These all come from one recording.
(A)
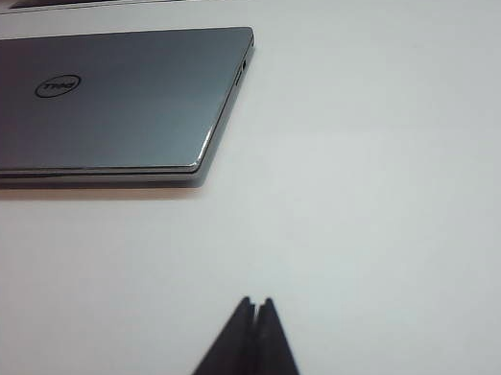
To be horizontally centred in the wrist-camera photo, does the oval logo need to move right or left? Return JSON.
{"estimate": "right"}

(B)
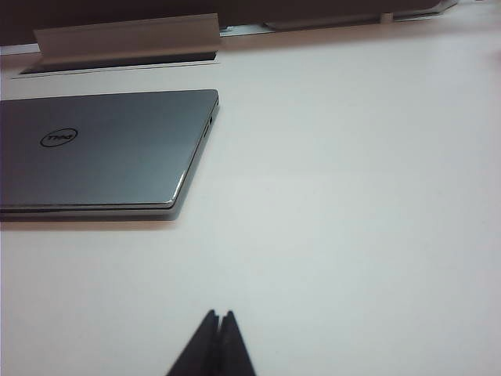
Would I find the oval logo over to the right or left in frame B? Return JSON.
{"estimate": "left"}

